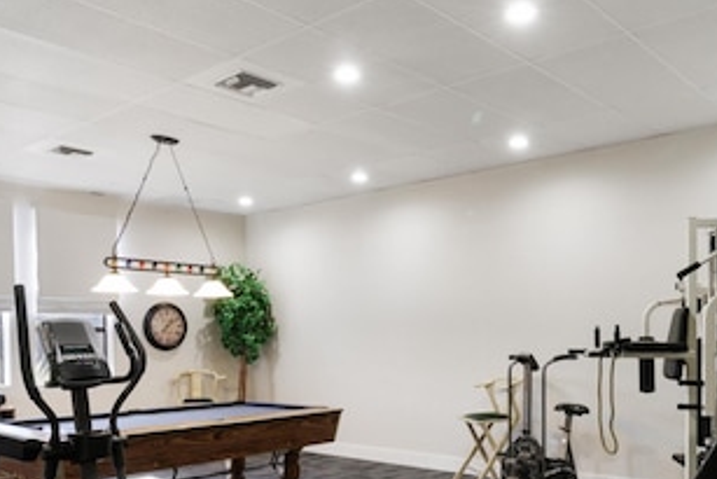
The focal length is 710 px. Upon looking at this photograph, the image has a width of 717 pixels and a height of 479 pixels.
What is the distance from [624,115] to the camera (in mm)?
5308

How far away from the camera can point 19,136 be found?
5778 millimetres

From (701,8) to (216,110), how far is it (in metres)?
3.08

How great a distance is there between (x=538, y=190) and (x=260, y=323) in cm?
373

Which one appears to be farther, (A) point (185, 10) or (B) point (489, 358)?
(B) point (489, 358)

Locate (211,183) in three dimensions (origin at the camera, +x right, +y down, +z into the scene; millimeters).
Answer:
(-1481, -529, 7373)

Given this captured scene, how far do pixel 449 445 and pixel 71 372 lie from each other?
4.86 metres

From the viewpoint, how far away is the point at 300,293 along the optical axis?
856 centimetres

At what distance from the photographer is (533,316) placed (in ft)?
20.9

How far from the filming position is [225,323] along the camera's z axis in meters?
8.38

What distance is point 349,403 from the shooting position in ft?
25.8

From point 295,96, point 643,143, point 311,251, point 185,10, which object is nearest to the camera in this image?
point 185,10

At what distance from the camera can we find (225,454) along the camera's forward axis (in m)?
5.06

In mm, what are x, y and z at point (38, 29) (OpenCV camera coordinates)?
(-1630, -1046, 3867)

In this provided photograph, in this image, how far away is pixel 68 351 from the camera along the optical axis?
278 cm

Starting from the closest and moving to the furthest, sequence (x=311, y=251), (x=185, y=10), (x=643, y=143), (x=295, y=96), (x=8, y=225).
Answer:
(x=185, y=10)
(x=295, y=96)
(x=643, y=143)
(x=8, y=225)
(x=311, y=251)

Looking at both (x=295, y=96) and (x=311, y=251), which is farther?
(x=311, y=251)

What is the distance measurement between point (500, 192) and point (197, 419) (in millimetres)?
3469

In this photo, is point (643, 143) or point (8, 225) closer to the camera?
point (643, 143)

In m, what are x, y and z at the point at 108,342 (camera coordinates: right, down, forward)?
(-2.76, 1.16, 7.84)

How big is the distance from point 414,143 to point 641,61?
2131mm

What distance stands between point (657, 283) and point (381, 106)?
2623 millimetres

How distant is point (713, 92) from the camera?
479 centimetres
